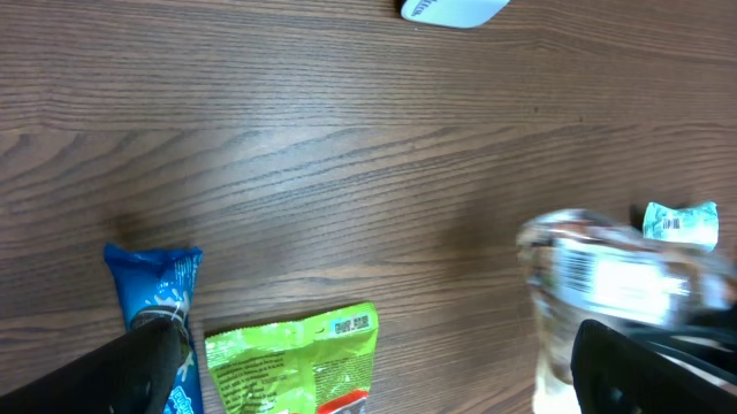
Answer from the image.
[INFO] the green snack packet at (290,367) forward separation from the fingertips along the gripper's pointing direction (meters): 0.14
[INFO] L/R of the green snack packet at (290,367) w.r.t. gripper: left
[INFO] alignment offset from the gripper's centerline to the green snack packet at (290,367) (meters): left by 0.06 and down by 0.18
